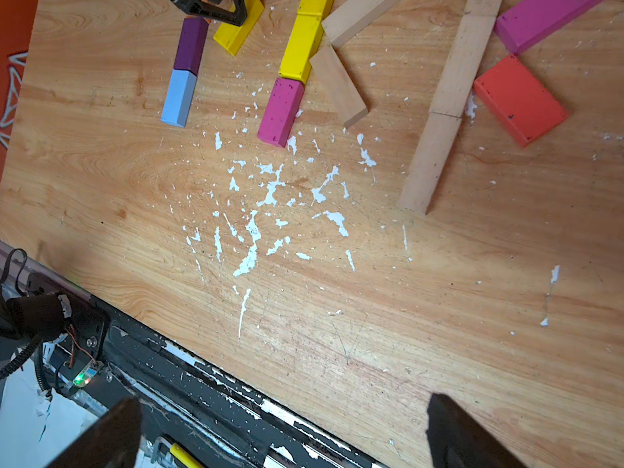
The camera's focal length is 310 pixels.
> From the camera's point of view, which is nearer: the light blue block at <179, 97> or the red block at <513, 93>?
the red block
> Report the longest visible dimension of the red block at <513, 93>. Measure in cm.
6.0 centimeters
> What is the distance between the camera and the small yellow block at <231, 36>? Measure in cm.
35.4 centimeters
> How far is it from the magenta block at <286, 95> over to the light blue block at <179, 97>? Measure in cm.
14.7 centimeters
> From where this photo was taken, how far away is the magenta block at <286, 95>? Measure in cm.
31.3 centimeters
